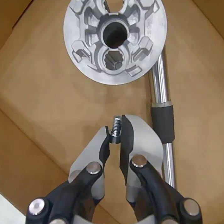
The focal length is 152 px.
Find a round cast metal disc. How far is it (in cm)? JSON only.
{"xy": [115, 36], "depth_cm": 9.1}
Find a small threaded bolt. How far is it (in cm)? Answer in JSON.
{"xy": [114, 130], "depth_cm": 12.0}
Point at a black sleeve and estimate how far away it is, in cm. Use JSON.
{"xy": [163, 114], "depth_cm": 13.1}
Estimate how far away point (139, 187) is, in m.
0.081
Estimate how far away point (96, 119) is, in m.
0.157
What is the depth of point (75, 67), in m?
0.146
